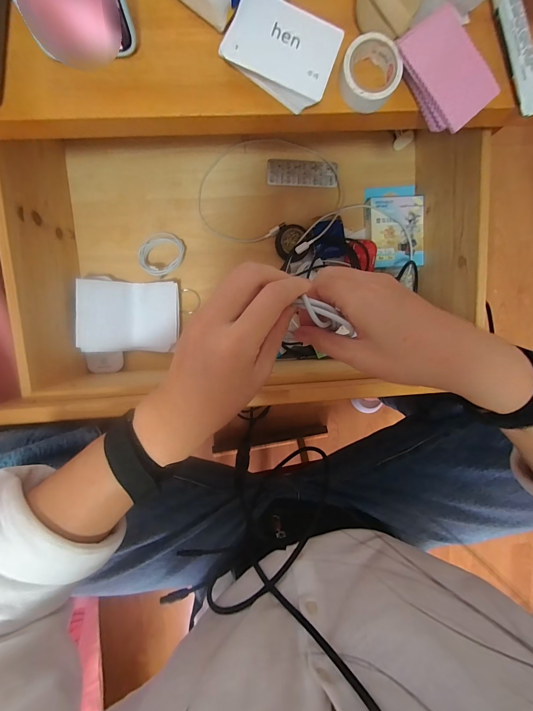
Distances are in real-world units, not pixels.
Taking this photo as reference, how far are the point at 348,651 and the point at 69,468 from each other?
0.805 ft

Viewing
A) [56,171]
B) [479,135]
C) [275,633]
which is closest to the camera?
[275,633]

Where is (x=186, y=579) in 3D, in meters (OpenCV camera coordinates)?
(-0.108, 0.305, 0.401)

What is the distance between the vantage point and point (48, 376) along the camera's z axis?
37.9 cm

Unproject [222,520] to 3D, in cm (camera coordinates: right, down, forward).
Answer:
(-6.3, 23.5, 42.1)

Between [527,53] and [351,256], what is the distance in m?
0.250

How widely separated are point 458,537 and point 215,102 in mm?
561

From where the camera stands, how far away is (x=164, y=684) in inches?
9.15

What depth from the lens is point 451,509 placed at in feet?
1.202

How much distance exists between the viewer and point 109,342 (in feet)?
1.497

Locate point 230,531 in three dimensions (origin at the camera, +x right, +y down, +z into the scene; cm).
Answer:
(-5.1, 25.1, 42.0)

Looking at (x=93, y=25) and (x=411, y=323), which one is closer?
(x=411, y=323)

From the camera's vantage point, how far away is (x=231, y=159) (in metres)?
0.462

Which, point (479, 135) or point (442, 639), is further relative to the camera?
point (479, 135)

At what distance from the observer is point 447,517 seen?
0.374m

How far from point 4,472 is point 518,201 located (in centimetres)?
116.4

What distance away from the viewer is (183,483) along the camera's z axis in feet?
1.348

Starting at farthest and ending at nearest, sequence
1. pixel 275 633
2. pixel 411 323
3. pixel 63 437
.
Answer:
pixel 63 437, pixel 275 633, pixel 411 323

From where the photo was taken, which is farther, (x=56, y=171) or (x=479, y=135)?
(x=56, y=171)

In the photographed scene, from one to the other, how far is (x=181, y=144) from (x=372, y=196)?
12.20 inches

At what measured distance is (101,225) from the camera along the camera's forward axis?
0.464 meters

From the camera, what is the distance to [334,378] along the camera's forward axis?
0.351 metres

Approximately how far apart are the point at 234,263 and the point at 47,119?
26.3 cm
